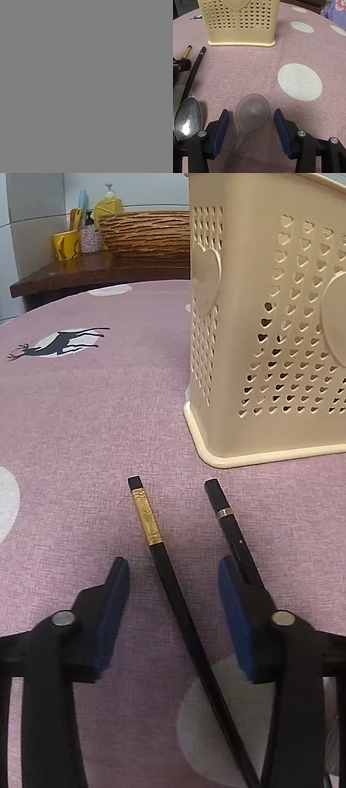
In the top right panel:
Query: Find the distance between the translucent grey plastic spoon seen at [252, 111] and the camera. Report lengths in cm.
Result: approximately 12.1 centimetres
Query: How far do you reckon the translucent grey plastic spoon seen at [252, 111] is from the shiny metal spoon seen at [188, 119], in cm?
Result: approximately 7.1 centimetres
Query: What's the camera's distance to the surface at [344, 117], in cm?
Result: approximately 12.7 centimetres
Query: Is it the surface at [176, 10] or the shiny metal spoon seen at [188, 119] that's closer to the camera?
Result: the shiny metal spoon seen at [188, 119]
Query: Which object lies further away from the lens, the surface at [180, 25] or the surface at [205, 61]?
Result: the surface at [180, 25]
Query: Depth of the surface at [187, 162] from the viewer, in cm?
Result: approximately 8.8 centimetres
